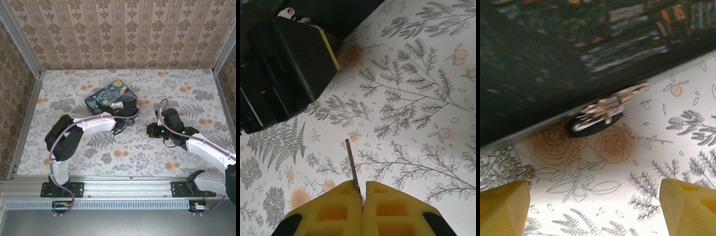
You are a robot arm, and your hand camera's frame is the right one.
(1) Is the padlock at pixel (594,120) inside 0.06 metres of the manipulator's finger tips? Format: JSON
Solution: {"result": true}
